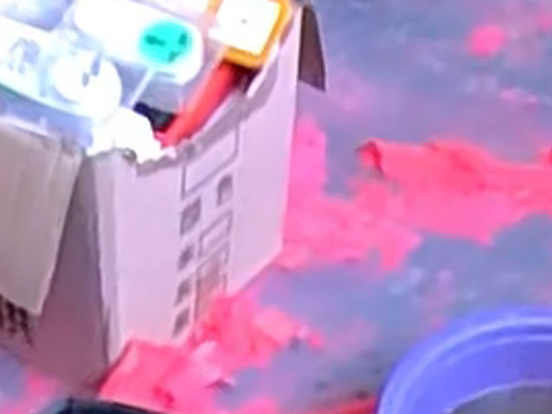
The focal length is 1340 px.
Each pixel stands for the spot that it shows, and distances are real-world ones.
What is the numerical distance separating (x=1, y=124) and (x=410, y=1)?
0.903 metres

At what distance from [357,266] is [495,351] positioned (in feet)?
0.815

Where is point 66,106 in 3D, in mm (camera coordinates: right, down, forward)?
(-154, -75, 996)

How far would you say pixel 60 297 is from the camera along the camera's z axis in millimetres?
1096

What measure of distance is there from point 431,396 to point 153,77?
1.085 ft

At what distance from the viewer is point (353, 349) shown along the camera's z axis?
1.213m

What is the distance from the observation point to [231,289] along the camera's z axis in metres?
1.243

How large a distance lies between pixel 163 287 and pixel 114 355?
74 millimetres

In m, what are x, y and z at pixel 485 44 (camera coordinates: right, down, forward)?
(0.246, -0.191, 1.565)

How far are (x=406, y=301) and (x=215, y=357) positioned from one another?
0.618 feet

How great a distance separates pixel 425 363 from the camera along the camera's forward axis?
1.024 meters

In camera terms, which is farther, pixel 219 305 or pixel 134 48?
pixel 219 305

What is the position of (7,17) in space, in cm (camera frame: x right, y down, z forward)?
(-21.3, -15.1, 107.3)

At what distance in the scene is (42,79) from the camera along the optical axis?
3.286ft

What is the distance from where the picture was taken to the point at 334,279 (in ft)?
4.222

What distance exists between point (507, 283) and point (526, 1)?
2.046ft

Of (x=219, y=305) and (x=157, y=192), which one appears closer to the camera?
(x=157, y=192)

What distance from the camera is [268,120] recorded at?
3.736 feet

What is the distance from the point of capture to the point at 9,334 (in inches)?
45.61

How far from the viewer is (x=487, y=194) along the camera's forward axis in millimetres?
1393
